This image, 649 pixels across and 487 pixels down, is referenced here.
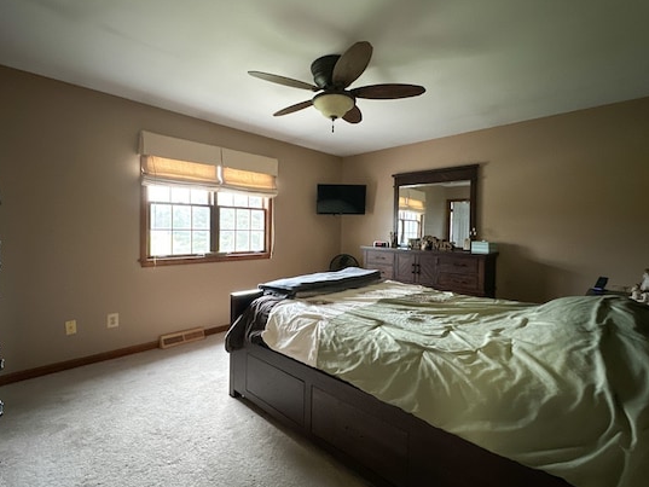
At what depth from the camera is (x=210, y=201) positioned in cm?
370

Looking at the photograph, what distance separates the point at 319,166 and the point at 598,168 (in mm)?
3290

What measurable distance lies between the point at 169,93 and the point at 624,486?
361cm

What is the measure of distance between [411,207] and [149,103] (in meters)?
3.50

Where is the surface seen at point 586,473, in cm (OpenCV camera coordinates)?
(77, 68, 101)

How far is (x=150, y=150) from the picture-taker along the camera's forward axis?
3.07m

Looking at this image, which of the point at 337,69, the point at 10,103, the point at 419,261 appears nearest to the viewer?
the point at 337,69

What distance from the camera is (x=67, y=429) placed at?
1.90 metres

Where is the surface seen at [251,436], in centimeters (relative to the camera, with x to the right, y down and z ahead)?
(-45, 118, 194)

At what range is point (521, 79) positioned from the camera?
2.64 m

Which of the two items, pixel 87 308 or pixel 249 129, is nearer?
pixel 87 308

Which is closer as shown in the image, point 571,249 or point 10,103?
point 10,103

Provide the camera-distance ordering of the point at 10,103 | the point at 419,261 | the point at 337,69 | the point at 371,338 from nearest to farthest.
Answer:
the point at 371,338, the point at 337,69, the point at 10,103, the point at 419,261

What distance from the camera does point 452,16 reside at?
1.84 meters

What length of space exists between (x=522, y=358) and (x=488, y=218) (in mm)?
2977

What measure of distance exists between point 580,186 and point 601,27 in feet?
5.97

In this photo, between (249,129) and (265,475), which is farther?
(249,129)

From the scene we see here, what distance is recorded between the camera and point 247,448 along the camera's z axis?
183 centimetres

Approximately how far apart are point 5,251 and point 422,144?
15.2ft

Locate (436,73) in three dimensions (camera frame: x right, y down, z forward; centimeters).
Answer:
(87, -135, 251)

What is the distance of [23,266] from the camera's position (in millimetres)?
2428

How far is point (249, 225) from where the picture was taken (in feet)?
13.7

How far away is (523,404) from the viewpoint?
3.84 ft
